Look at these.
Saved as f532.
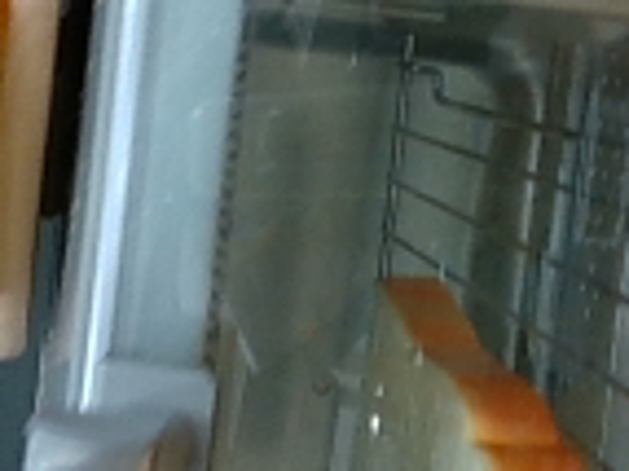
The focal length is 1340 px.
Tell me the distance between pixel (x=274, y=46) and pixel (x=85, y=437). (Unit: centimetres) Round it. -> The distance is about 8 cm.
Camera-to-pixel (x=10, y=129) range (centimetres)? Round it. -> Close to 31 cm.
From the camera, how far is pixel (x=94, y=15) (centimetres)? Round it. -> The camera is 30 cm from pixel (x=94, y=15).
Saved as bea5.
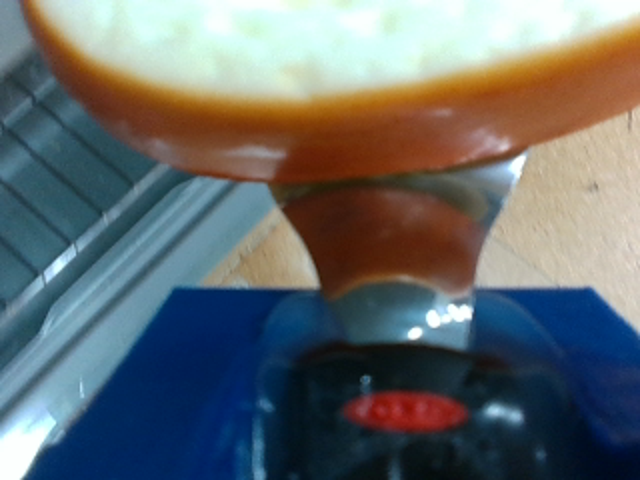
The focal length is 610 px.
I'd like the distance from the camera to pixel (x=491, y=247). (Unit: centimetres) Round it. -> Maybe 40 cm.
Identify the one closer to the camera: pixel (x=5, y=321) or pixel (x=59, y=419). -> Pixel (x=5, y=321) is the nearer one.
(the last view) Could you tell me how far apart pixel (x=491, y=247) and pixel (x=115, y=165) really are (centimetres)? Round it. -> Close to 24 cm.
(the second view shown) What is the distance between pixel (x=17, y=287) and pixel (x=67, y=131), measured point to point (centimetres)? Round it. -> Straight line: 7 cm.
